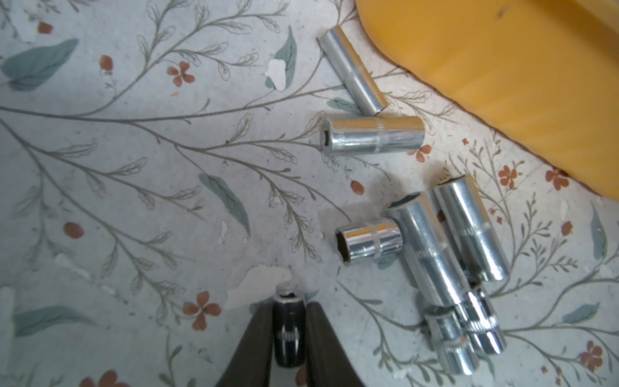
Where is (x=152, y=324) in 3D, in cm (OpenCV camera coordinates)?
(-5.8, 5.2, 8.9)

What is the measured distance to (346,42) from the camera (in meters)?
0.11

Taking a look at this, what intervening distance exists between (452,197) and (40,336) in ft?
0.61

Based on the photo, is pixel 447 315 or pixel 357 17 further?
pixel 357 17

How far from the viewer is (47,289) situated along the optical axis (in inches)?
3.38

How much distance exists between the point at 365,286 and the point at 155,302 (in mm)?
93

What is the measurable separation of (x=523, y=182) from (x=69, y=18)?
0.821 feet

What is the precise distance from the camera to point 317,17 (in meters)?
0.12

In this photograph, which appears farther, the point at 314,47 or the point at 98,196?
the point at 314,47

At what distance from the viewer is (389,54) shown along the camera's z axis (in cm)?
11.6

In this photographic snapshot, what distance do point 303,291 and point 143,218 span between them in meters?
0.08

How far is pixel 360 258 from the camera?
0.314 ft

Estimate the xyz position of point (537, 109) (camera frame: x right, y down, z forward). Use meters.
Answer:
(0.114, -0.036, 0.101)

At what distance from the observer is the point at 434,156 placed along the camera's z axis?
11.9 cm

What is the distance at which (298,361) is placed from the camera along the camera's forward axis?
0.08 meters

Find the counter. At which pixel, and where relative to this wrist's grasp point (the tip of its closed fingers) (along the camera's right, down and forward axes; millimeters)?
(134, 167), offset (-71, -60, 1)

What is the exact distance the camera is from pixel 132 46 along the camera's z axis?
0.341ft
